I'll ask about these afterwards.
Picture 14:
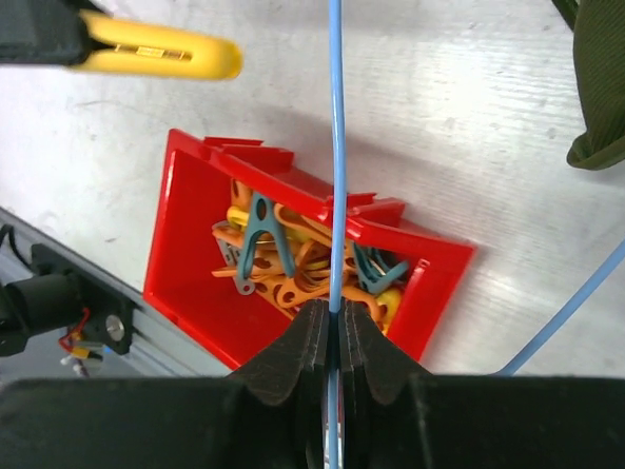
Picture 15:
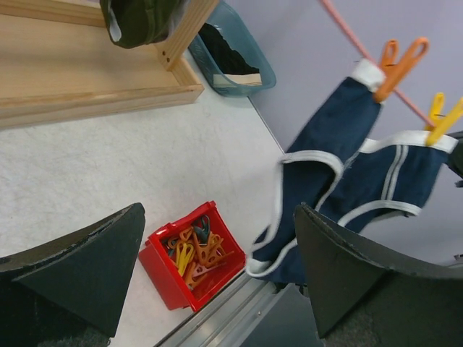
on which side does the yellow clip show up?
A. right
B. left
A
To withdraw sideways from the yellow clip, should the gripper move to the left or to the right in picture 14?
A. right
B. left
A
